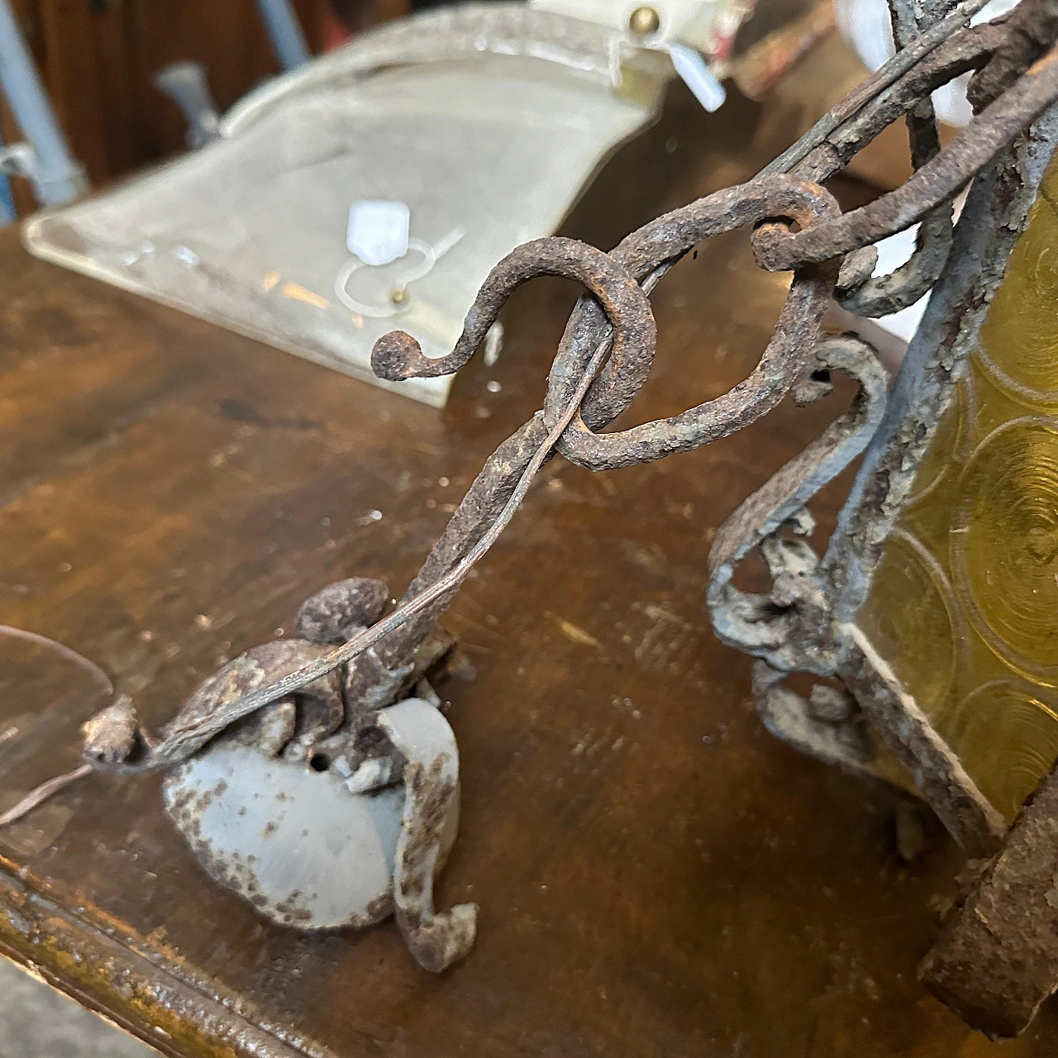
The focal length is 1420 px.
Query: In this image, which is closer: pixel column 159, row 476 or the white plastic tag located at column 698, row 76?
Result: Pixel column 159, row 476, it seems.
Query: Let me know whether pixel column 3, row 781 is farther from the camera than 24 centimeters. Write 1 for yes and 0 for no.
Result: 1
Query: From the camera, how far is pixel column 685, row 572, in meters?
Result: That's 0.454 meters.
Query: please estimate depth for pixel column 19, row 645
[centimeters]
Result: Roughly 40.6 centimeters from the viewpoint.
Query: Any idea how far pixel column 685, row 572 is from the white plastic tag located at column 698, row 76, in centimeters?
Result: The distance is about 22.0 centimeters.
